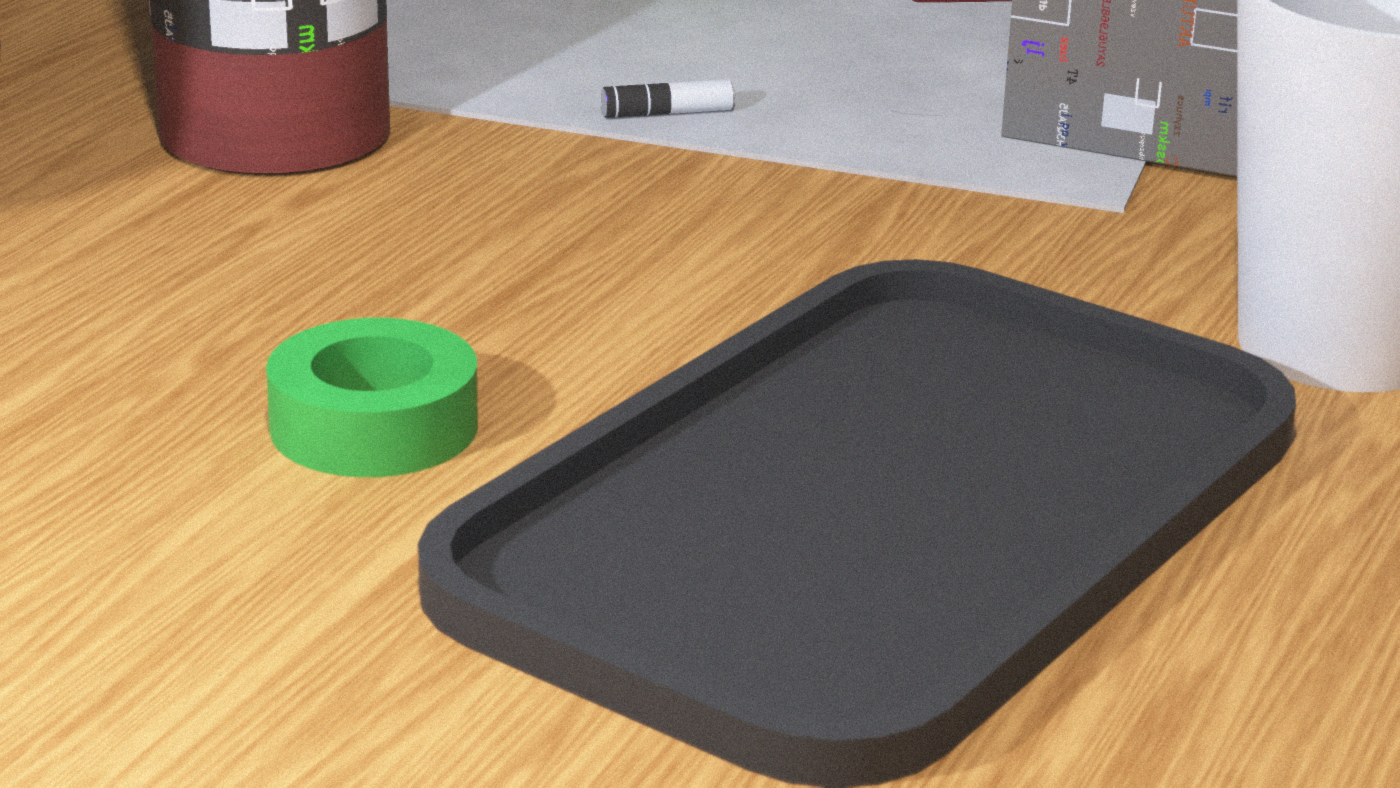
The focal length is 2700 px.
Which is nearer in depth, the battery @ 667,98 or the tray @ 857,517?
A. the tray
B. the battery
A. the tray
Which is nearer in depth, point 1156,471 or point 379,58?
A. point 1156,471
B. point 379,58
A. point 1156,471
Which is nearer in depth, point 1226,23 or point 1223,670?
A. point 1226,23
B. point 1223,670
B. point 1223,670
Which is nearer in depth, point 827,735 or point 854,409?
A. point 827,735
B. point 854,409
A. point 827,735
